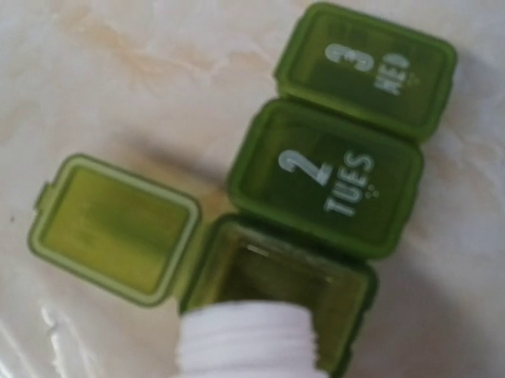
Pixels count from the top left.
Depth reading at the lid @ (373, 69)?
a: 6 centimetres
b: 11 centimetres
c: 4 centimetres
b

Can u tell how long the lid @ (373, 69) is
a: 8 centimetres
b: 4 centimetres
b

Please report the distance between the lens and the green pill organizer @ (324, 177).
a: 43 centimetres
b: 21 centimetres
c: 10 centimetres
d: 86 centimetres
c

